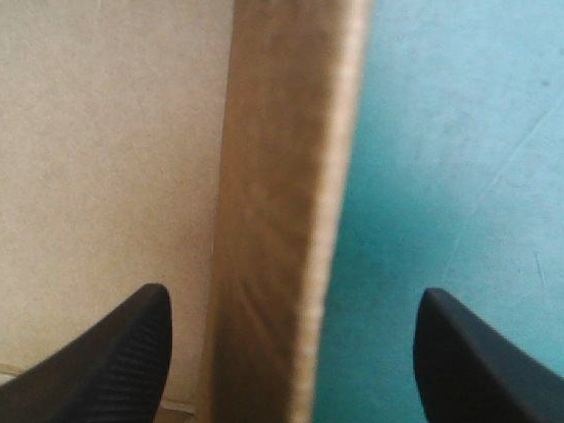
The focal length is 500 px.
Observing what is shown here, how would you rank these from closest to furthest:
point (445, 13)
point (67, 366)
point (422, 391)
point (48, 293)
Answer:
1. point (67, 366)
2. point (422, 391)
3. point (445, 13)
4. point (48, 293)

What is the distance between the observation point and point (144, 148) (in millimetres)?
158

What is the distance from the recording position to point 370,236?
15.8 centimetres

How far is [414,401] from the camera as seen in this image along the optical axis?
6.66 inches

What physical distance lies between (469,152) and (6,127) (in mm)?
143

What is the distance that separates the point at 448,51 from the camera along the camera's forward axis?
142 millimetres

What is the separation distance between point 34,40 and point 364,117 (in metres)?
0.103

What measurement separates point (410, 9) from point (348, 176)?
0.168 feet

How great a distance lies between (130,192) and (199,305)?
0.043 m

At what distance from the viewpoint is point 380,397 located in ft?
0.559

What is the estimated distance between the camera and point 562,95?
0.464 feet

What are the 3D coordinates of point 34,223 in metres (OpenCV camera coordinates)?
(-0.081, 0.004, 0.168)

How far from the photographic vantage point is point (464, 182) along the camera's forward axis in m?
0.151

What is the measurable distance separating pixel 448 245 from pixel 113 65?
0.380 feet

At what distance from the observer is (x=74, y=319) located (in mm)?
175

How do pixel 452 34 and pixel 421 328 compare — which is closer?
pixel 421 328

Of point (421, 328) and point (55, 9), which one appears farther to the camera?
point (55, 9)

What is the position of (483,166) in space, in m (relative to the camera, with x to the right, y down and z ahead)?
(0.060, -0.013, 0.149)

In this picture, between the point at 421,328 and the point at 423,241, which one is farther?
the point at 423,241

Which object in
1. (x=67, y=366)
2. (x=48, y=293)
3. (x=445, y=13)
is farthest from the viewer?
(x=48, y=293)

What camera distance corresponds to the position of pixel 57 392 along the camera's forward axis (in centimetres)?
7.6

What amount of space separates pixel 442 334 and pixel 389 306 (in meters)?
0.059

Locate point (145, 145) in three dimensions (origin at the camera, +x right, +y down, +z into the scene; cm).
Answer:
(-4.3, -2.1, 15.7)
